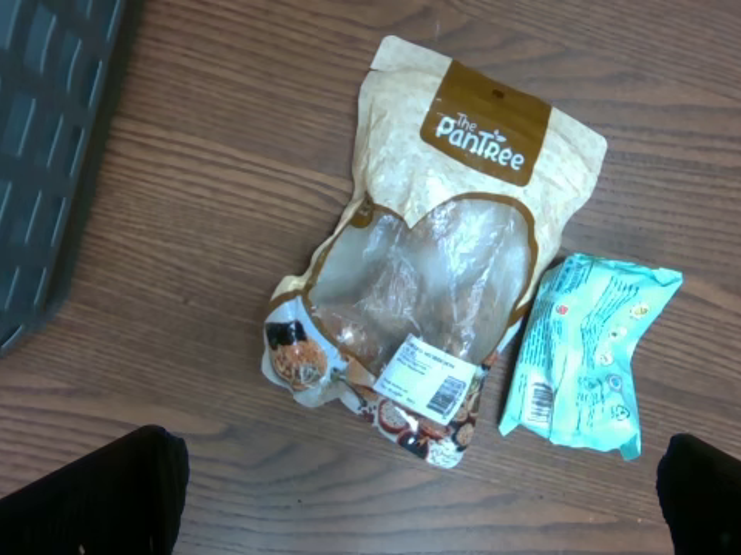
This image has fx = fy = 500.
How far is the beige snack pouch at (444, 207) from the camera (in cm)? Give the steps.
True span ≈ 21.1 cm
Edge pixels: (352, 410), (501, 84)
Apparent span = √((501 − 352)² + (410 − 84)²) = 358 px
Distance = focal length × true span / apparent span = 500 × 21.1 / 358 = 29.5 cm
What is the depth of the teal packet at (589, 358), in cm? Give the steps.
True span ≈ 11.2 cm
Edge pixels: (568, 446), (613, 261)
Apparent span = √((613 − 568)² + (446 − 261)²) = 190 px
Distance = focal length × true span / apparent span = 500 × 11.2 / 190 = 29.5 cm
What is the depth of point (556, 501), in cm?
31.6
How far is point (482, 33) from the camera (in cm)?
31.6
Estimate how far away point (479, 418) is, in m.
0.313
